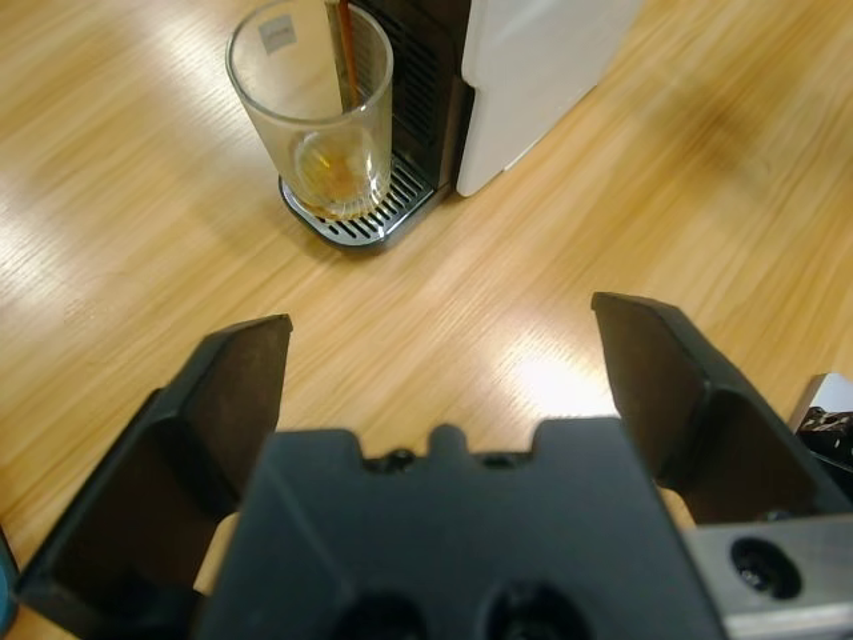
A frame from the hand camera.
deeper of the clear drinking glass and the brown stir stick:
the clear drinking glass
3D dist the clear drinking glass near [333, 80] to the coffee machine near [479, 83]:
0.101 m
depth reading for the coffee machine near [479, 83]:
0.181 m
